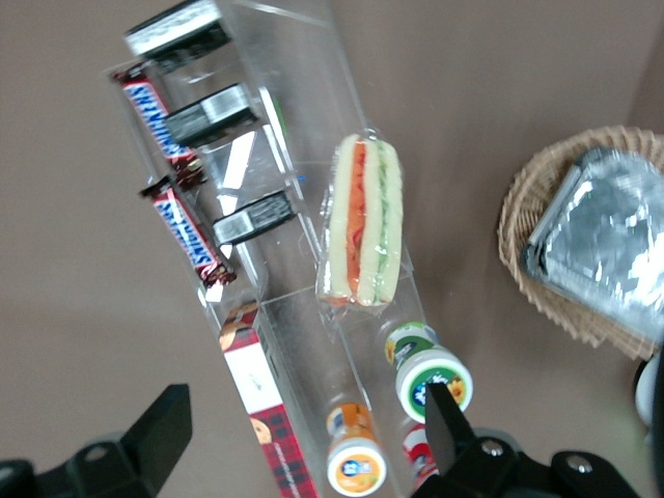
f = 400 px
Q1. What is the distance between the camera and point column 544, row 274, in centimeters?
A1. 43.6

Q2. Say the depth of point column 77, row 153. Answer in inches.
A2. 18.7

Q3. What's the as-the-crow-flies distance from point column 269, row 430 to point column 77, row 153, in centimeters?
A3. 39.5

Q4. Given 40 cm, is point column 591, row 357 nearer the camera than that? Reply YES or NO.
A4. NO

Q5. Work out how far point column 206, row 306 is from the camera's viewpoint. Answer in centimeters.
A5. 51.7

